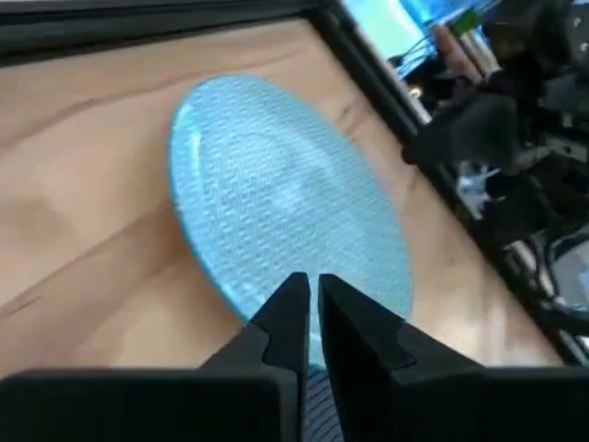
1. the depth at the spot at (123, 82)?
About 216 mm.
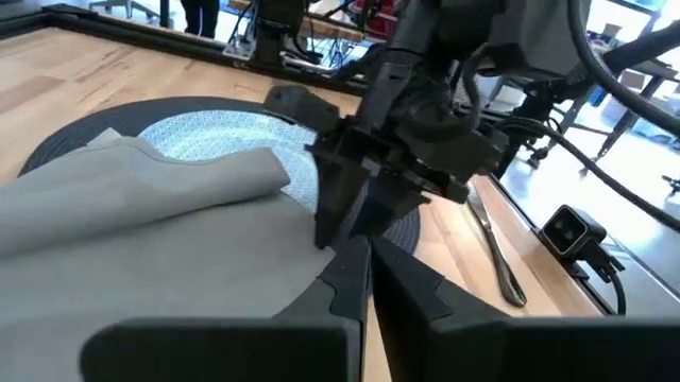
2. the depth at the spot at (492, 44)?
About 202 mm.
